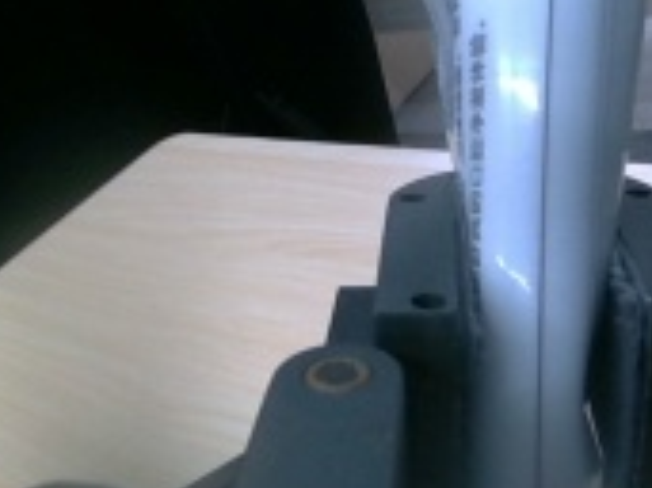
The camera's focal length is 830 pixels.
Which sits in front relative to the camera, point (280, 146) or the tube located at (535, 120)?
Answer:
Closer: the tube located at (535, 120)
